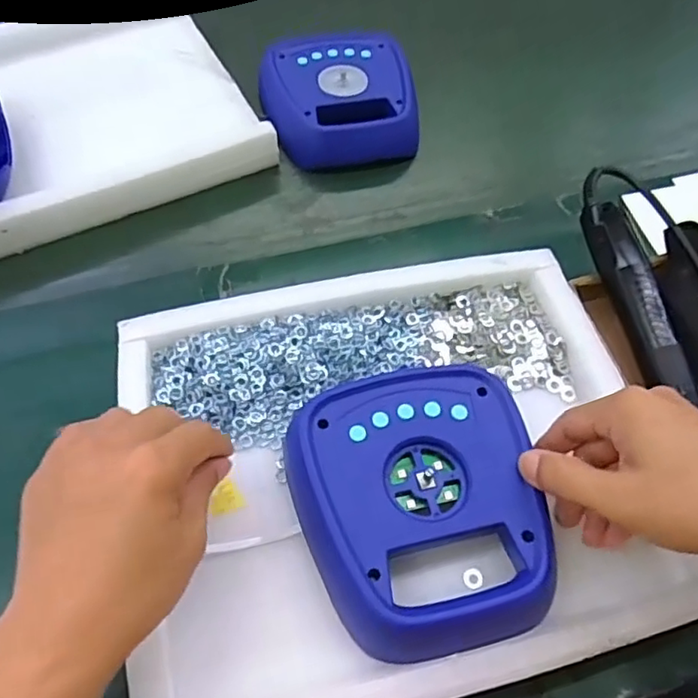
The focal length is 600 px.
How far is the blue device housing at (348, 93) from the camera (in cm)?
65.2
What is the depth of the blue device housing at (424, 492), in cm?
38.6
